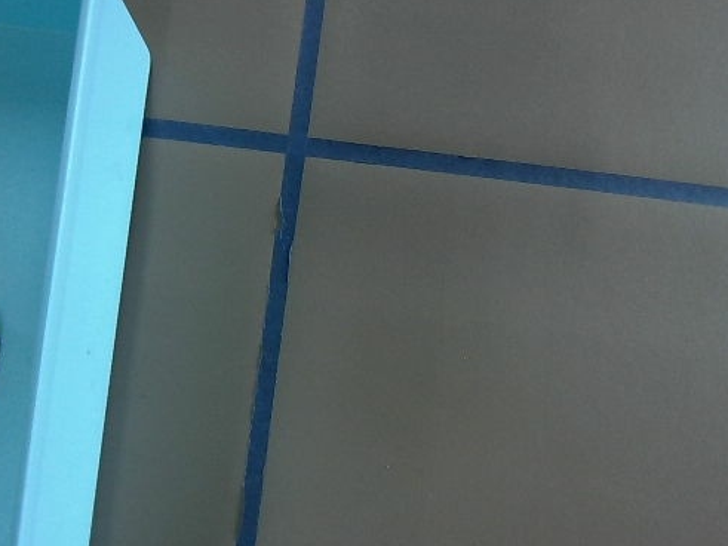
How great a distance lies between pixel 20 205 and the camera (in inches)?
14.07

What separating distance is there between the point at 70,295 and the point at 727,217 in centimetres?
32.3

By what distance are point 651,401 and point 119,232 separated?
284 mm

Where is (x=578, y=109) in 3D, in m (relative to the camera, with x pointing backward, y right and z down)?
(-0.363, 0.114, -0.087)

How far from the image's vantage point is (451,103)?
36.2 cm

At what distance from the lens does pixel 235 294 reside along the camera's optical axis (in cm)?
35.8

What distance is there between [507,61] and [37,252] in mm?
266

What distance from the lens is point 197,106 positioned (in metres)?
0.361

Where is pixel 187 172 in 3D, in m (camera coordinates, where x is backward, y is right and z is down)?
(-0.360, -0.092, -0.052)

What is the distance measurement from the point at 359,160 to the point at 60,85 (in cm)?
16.2

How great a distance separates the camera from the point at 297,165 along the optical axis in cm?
36.1

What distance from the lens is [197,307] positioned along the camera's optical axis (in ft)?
1.172

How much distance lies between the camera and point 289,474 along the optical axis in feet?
1.163

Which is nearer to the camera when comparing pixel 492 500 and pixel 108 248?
pixel 108 248

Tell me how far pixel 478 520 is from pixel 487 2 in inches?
10.70

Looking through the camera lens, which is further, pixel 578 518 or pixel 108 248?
pixel 578 518

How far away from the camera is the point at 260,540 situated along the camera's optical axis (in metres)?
0.353

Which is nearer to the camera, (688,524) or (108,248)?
(108,248)

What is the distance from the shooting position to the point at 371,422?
356mm

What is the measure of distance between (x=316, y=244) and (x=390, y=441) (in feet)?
0.360

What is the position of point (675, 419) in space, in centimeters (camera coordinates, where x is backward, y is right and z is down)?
(-35.7, 16.2, 7.6)
